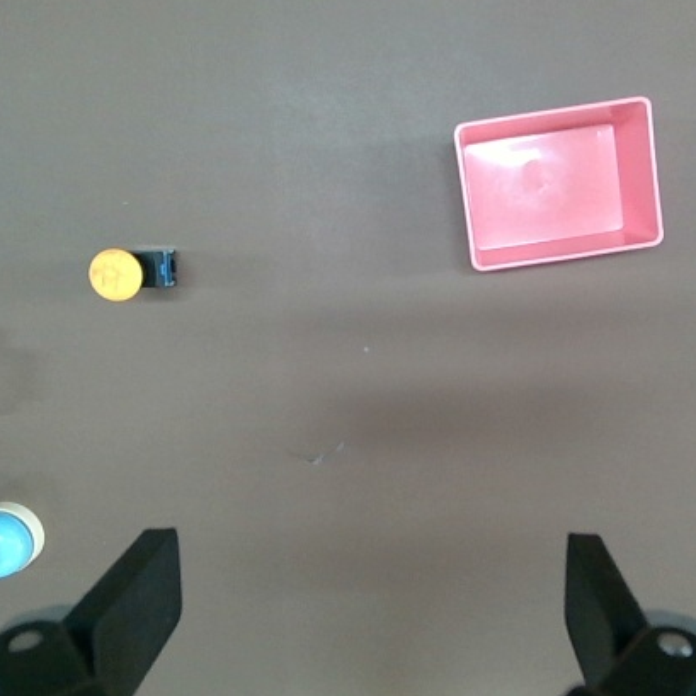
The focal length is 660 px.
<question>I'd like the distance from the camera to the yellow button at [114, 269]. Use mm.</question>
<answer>485 mm or so.</answer>
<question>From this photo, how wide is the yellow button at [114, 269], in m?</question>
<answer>About 0.038 m.</answer>
